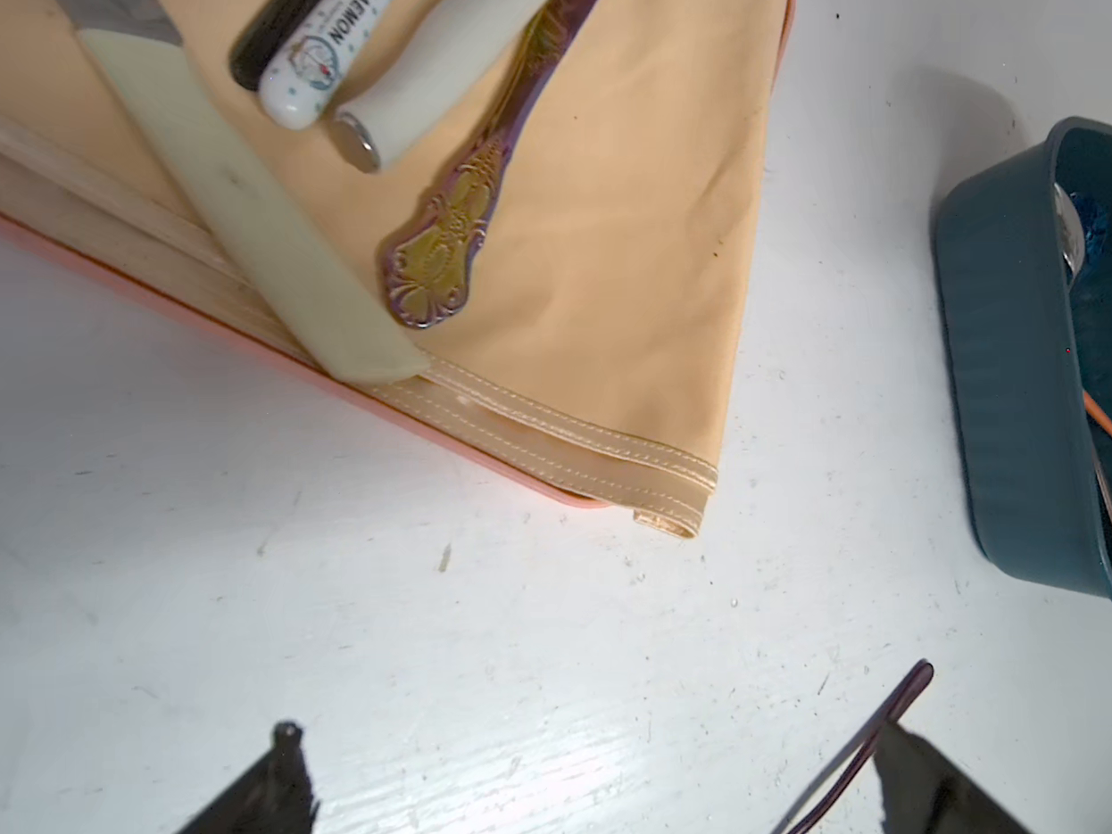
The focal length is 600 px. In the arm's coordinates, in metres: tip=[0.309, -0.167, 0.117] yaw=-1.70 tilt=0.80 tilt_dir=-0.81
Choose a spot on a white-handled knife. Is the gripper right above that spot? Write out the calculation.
White-handled knife: at (477, 20)
Spot straight below the gripper: (410, 641)
Gap right in the picture ≈ 0.007 m
Gap up in the picture ≈ 0.178 m
Picture right, in the arm's axes = (cos(yaw), sin(yaw)) = (cos(-1.70), sin(-1.70)) = (-0.129, -0.992)
Picture up, in the arm's axes = (-sin(yaw), cos(yaw)) = (0.992, -0.129)
Move = gap right × picture right + gap up × picture up = 0.007 × (-0.129, -0.992) + 0.178 × (0.992, -0.129) = (0.176, -0.030) m
Target = tip + move = (0.309, -0.167) + (0.176, -0.030) = (0.485, -0.197) m
Length of the move = √(0.176² + (-0.030)²) = 0.179 m
Lined up (within 0.02 m)? 0.179 ≥ 0.02, so no
